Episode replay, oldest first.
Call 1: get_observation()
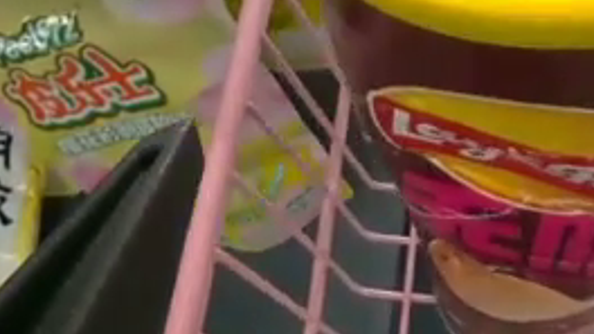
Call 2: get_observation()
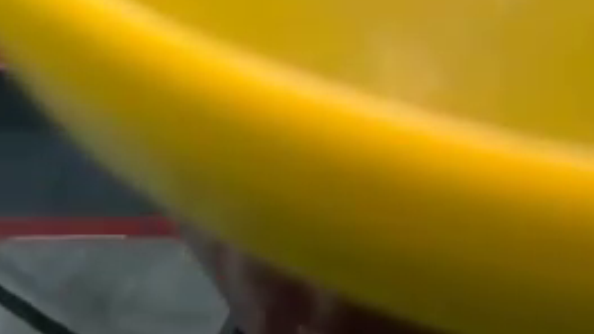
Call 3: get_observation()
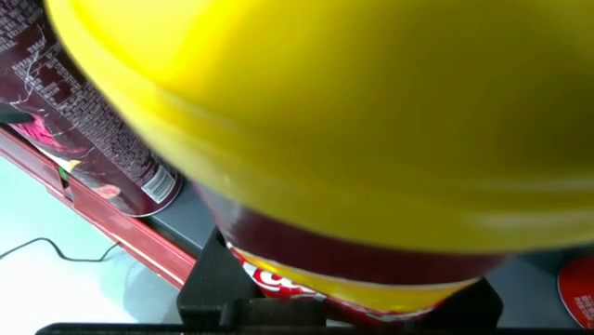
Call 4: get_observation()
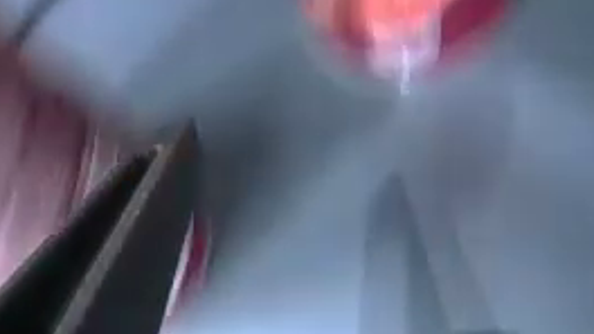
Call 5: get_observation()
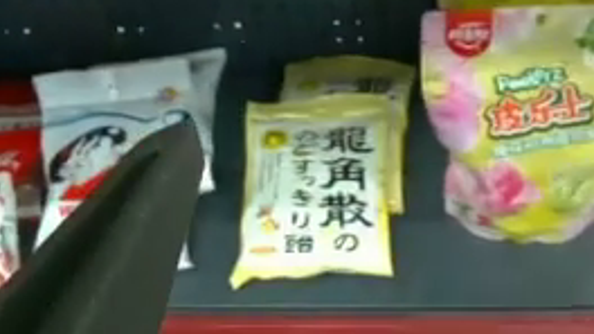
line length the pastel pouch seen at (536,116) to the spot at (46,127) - 44.9 centimeters.
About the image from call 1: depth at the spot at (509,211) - 11.7 centimeters.
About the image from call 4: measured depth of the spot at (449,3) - 19.3 centimeters.
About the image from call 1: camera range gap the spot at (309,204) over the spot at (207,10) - 11.8 centimeters.
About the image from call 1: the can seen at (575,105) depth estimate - 8.1 centimeters.
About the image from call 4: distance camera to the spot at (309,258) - 19.9 centimeters.
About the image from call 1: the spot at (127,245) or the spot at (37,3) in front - The spot at (127,245).
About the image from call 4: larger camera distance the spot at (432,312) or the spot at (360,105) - The spot at (360,105).
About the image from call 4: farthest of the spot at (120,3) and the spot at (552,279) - The spot at (120,3).
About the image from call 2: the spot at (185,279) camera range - 109.2 centimeters.
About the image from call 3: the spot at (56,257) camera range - 118.7 centimeters.
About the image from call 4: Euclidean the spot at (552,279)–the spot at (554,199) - 2.2 centimeters.
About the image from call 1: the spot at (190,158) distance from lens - 12.0 centimeters.
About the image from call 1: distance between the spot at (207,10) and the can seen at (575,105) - 21.9 centimeters.
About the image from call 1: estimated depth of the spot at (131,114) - 34.0 centimeters.
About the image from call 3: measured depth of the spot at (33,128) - 15.6 centimeters.
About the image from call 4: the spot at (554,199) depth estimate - 18.8 centimeters.
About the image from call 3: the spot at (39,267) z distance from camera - 117.3 centimeters.
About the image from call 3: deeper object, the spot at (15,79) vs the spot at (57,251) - The spot at (57,251).
